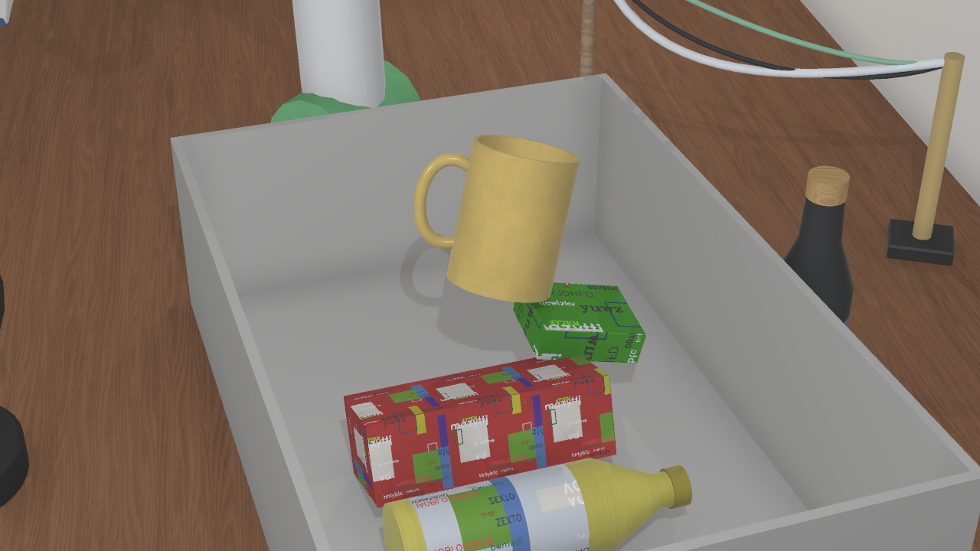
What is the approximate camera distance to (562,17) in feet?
6.317

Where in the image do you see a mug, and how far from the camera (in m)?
(504, 216), 1.142 m

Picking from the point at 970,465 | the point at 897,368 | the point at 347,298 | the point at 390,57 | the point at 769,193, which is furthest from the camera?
the point at 390,57

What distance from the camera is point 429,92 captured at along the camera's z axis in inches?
68.57

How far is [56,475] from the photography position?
1.173m

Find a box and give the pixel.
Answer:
(582, 324)

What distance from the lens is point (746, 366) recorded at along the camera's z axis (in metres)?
1.196

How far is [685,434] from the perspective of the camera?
1.213 m

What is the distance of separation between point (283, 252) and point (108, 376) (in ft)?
0.636

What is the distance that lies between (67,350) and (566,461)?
1.523 ft

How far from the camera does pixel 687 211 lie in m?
1.253

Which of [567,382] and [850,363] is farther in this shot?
[567,382]

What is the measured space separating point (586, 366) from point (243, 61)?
0.815m

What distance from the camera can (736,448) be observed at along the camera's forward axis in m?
1.199

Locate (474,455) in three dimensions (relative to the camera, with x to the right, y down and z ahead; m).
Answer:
(-0.012, 0.133, 1.116)

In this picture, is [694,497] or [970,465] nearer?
[970,465]

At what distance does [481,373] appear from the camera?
3.851 feet

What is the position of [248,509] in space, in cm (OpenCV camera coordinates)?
(-18.2, 17.7, 114.0)

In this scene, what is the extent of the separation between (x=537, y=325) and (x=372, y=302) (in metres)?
0.236
